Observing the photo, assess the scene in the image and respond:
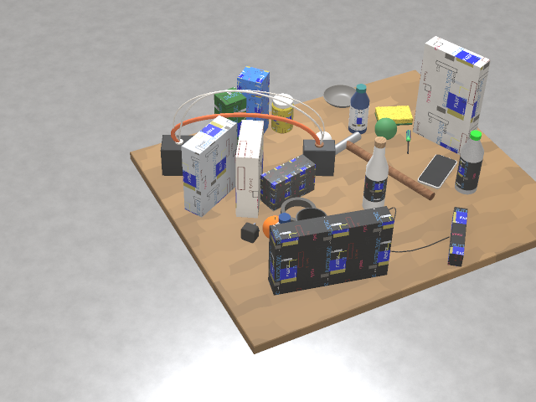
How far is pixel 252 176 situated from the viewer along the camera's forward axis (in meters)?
2.61

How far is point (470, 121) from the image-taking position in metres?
2.83

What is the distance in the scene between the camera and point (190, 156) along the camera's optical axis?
2.58 m

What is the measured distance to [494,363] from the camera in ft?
10.94

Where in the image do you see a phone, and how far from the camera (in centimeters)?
[437,172], 285.5 centimeters

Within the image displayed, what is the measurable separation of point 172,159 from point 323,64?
6.595 ft

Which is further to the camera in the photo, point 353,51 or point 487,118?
point 353,51

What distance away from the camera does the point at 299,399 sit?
3.21 meters

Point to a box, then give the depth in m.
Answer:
[450,94], 2.833 m

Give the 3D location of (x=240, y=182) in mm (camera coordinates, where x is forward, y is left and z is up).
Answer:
(2629, 72, 48)

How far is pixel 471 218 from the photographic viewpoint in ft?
8.93

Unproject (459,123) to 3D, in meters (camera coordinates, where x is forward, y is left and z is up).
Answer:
(2.866, -0.551, 0.223)

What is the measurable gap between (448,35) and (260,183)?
246.2cm

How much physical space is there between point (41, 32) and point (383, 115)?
7.800ft

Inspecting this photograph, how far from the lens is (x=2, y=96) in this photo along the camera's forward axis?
4.43m

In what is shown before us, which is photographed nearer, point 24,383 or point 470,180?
point 470,180

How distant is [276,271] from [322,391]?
92.5 centimetres

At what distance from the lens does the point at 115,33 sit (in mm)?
4834

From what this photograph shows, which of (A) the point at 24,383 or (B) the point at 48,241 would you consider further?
(B) the point at 48,241
